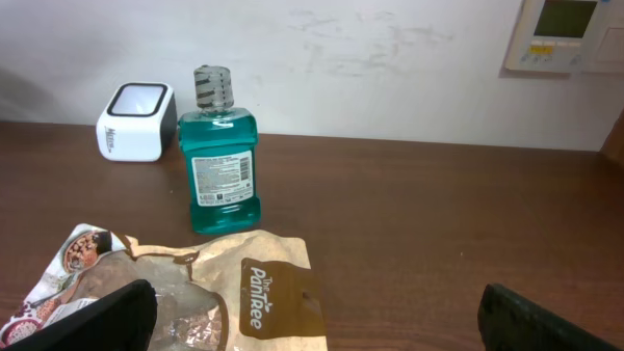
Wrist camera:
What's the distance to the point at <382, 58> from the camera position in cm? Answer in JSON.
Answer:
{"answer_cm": 57.1}
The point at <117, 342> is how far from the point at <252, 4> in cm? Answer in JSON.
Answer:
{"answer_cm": 54.9}
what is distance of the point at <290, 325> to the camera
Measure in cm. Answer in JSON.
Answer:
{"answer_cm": 25.0}
